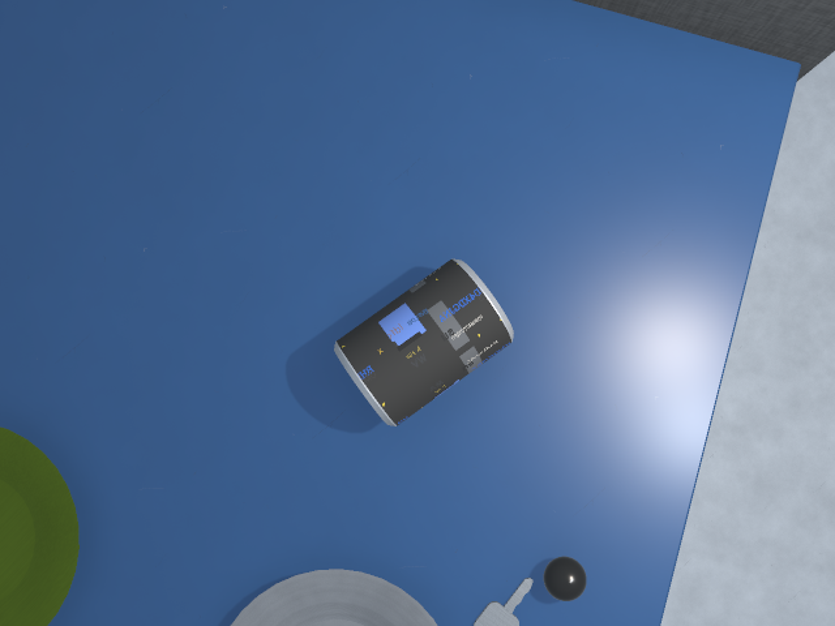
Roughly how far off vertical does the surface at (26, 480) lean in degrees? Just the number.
68
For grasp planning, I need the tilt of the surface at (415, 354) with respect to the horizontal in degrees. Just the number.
8
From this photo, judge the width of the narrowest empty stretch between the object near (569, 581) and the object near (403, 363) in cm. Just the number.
15
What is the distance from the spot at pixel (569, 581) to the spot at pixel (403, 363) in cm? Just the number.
20
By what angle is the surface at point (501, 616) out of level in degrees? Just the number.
1
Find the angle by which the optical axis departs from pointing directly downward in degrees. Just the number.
6
